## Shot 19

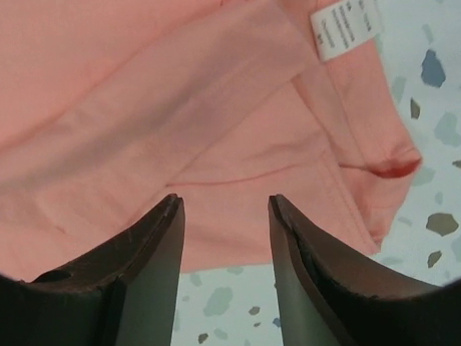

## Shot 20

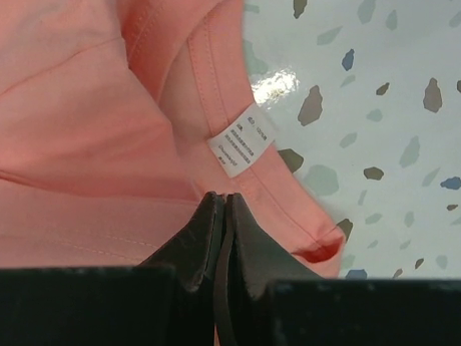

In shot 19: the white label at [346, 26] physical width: 0.03 meters
